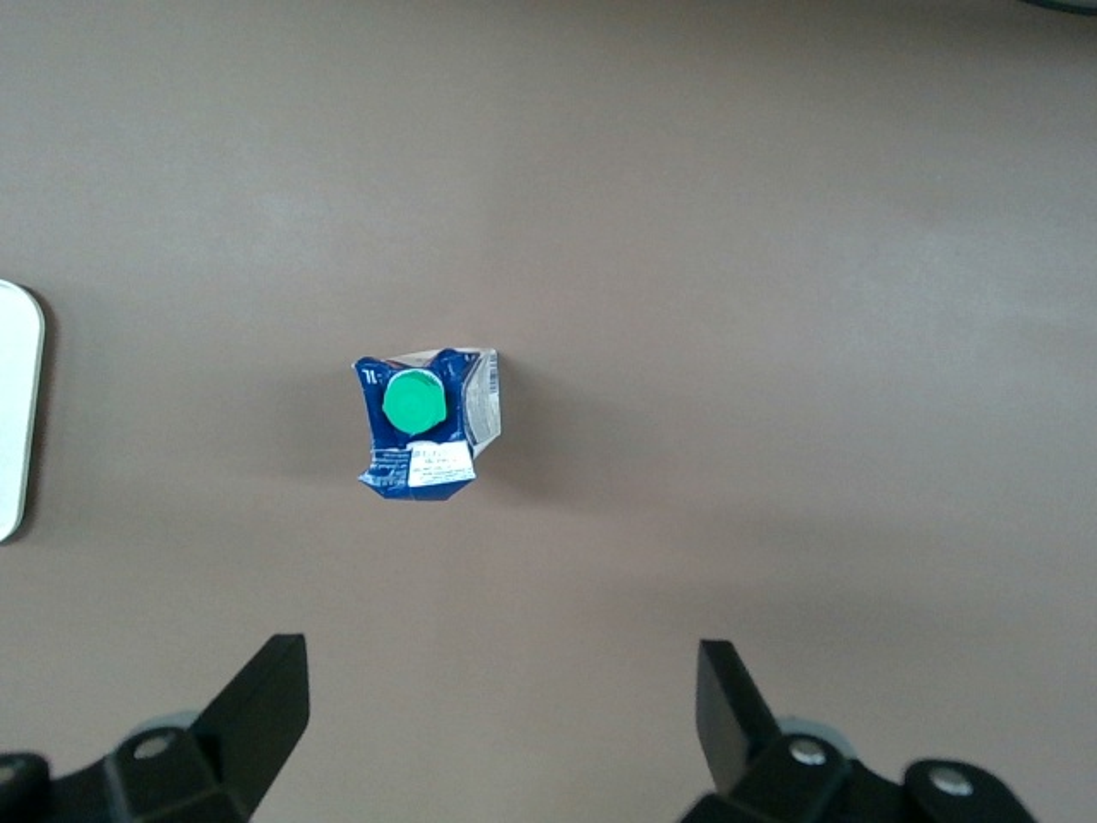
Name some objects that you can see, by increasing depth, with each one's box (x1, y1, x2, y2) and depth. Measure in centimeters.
1. blue milk carton: [355, 348, 501, 501], 34.6 cm
2. white plastic object: [0, 279, 45, 542], 52.5 cm

